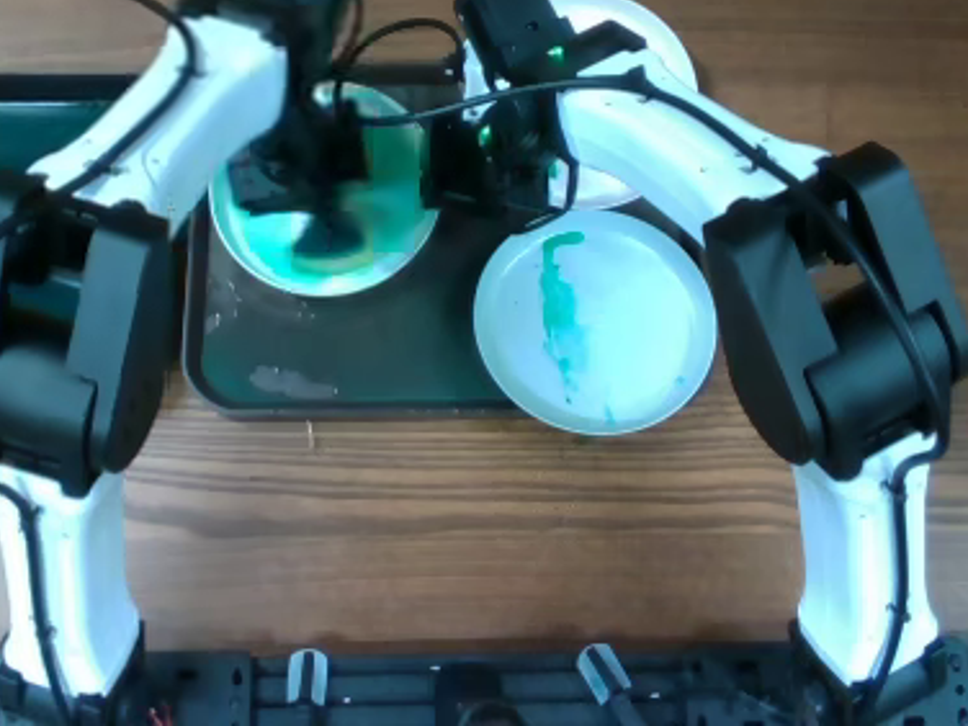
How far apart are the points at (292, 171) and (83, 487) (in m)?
0.326
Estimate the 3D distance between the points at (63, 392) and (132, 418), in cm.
3.4
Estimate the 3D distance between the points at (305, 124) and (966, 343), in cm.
41.7
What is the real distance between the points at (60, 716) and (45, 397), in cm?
27.1
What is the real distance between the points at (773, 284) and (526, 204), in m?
0.364
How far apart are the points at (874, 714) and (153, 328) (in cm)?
47.4
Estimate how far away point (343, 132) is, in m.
0.841
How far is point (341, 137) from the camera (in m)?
0.840
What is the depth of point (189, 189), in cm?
57.7
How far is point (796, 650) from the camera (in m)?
0.724
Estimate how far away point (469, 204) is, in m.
0.863
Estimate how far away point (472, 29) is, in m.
0.792
